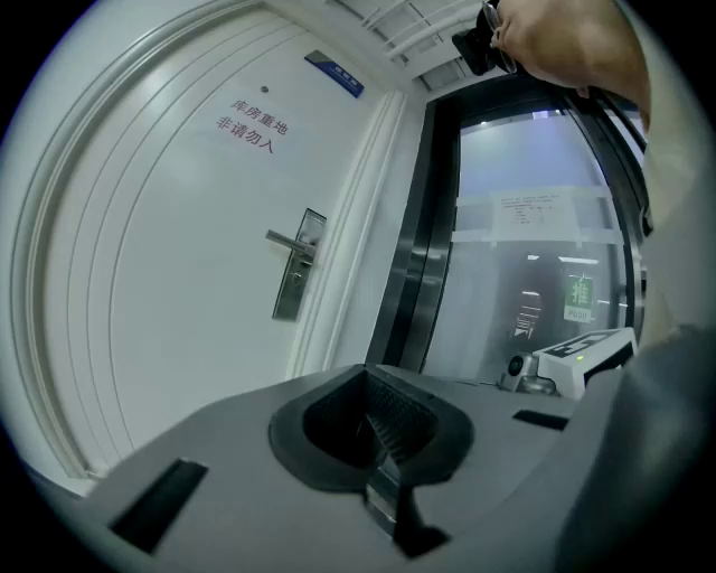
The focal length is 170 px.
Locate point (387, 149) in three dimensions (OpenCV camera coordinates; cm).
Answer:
(10.5, -50.2, 51.9)

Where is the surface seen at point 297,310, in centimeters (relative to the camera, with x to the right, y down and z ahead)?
(-17.1, 6.9, 44.7)

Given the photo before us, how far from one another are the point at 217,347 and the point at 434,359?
2.206ft

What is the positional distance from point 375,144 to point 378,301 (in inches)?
22.60

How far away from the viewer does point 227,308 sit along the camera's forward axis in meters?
0.338

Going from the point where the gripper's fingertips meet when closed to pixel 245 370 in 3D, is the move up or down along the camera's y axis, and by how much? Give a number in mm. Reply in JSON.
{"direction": "down", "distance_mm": 175}

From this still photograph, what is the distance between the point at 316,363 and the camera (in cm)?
46.2

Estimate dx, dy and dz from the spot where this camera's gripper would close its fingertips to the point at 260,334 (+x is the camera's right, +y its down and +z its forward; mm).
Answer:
(-266, 74, 285)

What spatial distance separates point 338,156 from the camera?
45.4cm

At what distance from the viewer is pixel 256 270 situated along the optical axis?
0.374 m

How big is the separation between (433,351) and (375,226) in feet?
1.628

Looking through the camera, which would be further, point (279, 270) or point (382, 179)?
point (382, 179)

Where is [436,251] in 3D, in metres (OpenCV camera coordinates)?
(0.311, -0.137, 0.634)

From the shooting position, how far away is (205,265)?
0.967 ft

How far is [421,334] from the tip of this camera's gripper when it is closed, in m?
0.557

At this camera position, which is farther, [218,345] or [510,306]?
[510,306]

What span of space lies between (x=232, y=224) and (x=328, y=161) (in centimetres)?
32.8

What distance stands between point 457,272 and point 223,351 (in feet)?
2.532

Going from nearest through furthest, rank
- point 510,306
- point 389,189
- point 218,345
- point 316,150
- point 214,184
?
point 214,184
point 218,345
point 316,150
point 510,306
point 389,189

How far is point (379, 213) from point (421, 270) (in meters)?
0.272

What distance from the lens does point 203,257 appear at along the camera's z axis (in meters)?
0.289

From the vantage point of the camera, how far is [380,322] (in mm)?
620

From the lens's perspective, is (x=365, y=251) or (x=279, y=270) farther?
(x=365, y=251)

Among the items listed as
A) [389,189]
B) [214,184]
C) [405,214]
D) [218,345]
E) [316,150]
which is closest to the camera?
[214,184]

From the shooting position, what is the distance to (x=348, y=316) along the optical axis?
53.0cm

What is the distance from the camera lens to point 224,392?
335 mm

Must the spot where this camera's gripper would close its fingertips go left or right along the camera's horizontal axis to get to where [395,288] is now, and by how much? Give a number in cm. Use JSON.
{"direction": "right", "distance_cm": 12.9}
